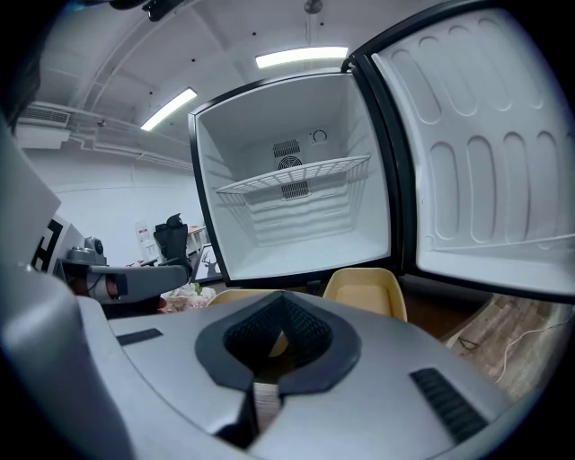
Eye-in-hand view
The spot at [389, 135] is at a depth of 17.1 centimetres.
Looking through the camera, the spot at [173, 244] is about 148.6 centimetres away.
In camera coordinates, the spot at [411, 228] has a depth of 18.7 centimetres.
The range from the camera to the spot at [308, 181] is 45.0 centimetres.
